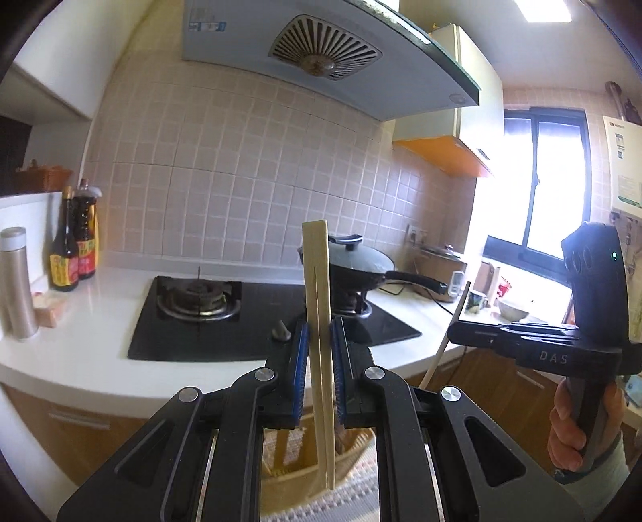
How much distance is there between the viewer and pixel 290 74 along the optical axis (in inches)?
27.64

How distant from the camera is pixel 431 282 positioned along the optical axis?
500 mm

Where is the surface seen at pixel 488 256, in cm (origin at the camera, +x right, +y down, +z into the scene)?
(109.2, -6.8, 134.3)

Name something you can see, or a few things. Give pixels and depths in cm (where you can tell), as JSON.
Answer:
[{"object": "steel flask", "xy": [16, 281]}, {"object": "tan slatted basket", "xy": [297, 454], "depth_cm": 28.7}]

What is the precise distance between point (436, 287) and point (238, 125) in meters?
0.794

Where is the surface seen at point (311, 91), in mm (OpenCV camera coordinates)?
(-38, -689, 794)

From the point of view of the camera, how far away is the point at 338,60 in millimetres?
560

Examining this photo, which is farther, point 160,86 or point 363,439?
point 160,86

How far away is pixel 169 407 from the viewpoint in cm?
5.8

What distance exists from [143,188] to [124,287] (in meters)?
0.334

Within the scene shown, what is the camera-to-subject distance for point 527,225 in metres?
1.130

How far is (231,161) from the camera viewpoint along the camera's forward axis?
75.5 cm

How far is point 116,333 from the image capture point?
34.8 centimetres

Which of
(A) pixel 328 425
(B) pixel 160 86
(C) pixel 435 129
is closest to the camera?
(A) pixel 328 425

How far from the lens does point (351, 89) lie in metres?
0.770

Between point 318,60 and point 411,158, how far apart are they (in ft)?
2.413

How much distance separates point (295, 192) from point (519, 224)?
4.590ft

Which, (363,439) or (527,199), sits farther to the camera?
(527,199)
